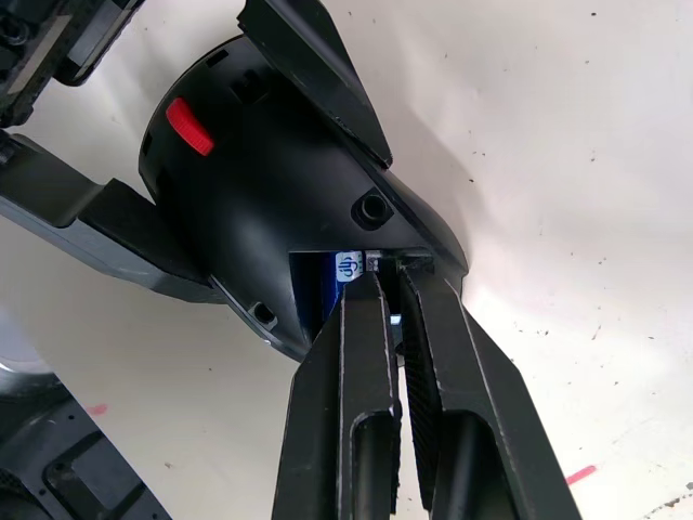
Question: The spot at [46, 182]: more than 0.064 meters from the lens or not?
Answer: yes

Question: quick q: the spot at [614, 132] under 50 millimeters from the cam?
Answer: no

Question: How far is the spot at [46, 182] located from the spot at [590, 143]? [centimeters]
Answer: About 13.8 centimeters, straight-line.

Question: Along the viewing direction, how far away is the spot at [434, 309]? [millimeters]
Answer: The camera is 76 millimeters from the spot at [434, 309].

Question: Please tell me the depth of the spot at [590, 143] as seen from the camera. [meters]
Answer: That's 0.110 meters.

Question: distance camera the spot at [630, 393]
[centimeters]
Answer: Depth: 11.8 centimeters.

